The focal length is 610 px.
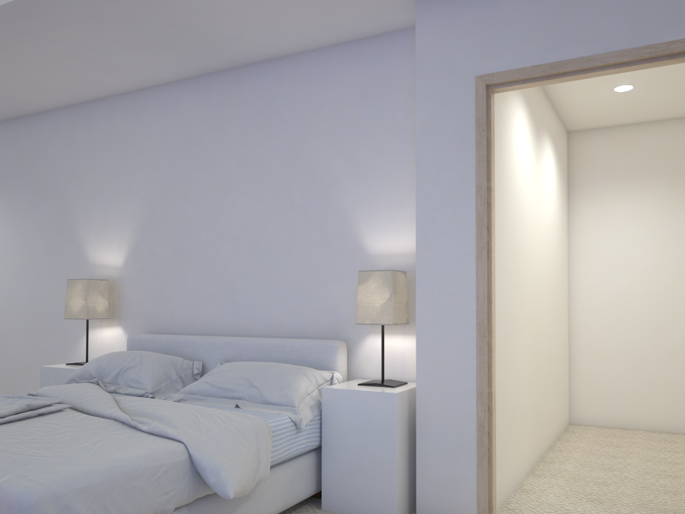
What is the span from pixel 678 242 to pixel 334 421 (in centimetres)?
345

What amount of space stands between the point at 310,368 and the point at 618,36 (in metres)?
2.06

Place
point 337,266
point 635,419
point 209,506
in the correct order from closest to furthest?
point 209,506, point 337,266, point 635,419

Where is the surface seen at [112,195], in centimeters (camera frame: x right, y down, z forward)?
(-164, -44, 435)

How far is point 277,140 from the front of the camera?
3706 mm

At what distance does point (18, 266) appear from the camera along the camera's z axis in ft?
15.8

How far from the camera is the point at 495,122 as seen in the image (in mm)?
3043

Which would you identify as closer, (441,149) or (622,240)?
(441,149)

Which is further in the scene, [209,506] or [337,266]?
[337,266]

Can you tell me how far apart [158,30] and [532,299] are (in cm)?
267

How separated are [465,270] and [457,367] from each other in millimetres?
450

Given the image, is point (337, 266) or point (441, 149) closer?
point (441, 149)

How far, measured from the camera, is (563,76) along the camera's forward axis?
2.68 meters

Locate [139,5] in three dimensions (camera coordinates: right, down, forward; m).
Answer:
(-1.01, -1.25, 3.11)

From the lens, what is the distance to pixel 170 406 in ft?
8.58

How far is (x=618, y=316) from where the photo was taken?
501 cm

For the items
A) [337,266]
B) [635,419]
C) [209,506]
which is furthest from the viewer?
[635,419]

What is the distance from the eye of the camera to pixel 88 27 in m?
3.35

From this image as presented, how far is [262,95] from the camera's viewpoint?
3.78 metres

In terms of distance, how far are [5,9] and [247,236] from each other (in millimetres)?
1701

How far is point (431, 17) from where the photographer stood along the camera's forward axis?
9.73ft

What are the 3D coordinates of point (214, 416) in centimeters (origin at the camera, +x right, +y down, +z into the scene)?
(-54, 67, 252)

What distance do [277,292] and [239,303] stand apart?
294 mm
